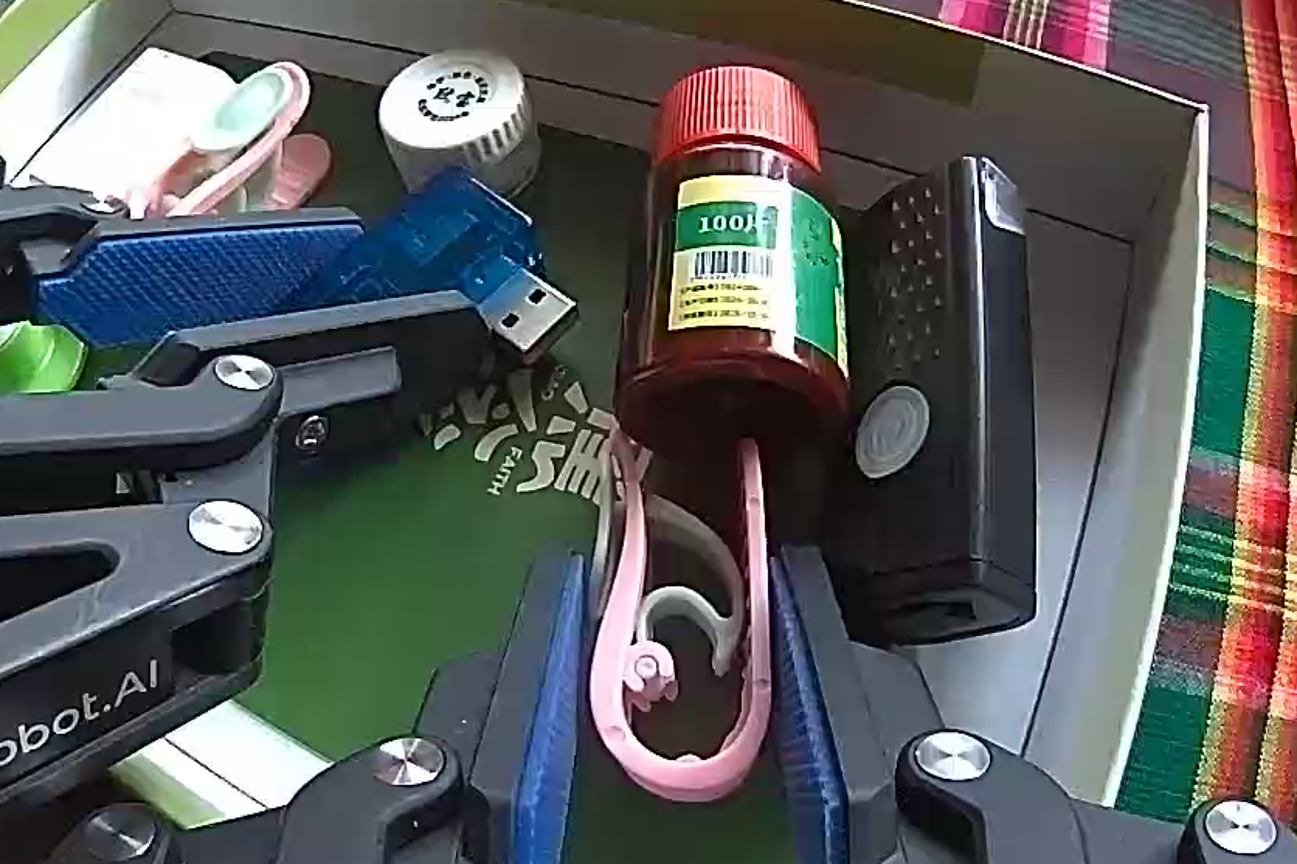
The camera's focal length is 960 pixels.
**Question:** To give the pink clip more sideways clearance from the black remote, which way should the pink clip be slid in the image, right or left?
**Answer:** Left

**Question:** Which appears later when sweeping across the photo from right to left, the pink clip or the black remote?
**Answer:** The pink clip

**Question:** In pixel coordinates where y counts downward from the top row, which of the black remote or the pink clip has the larger y value?
**Answer:** The pink clip

